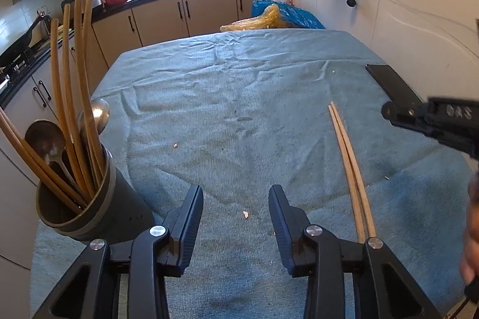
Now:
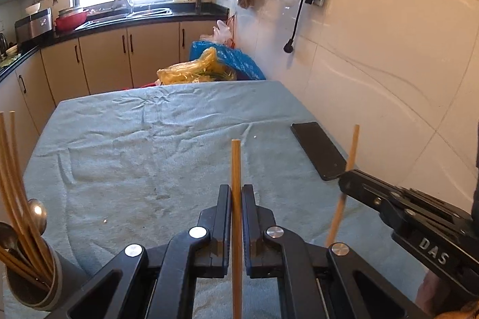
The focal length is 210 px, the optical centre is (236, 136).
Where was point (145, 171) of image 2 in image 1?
[223, 97]
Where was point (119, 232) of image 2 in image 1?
[193, 155]
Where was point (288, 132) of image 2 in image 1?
[363, 71]
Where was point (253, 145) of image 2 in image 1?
[333, 78]
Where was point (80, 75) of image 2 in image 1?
[136, 43]
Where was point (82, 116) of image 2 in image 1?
[148, 60]
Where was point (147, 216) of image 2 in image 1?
[228, 137]
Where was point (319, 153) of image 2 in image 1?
[396, 92]
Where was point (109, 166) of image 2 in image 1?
[182, 95]
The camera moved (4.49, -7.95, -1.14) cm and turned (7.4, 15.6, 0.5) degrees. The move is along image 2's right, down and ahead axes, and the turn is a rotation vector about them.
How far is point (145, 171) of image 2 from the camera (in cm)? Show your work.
Same point in image 1: (223, 97)
Lens distortion: too large to triangulate
Depth by eye ≈ 33.0 cm
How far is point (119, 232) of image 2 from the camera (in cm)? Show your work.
Same point in image 1: (193, 155)
Lens distortion: too large to triangulate
Depth by eye ≈ 23.9 cm
